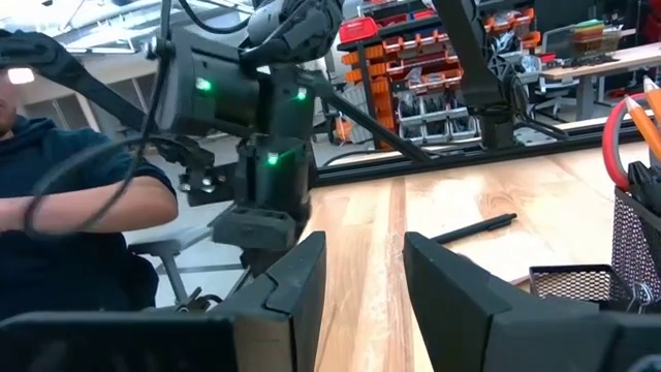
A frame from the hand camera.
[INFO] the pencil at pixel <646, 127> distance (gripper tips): 225 mm
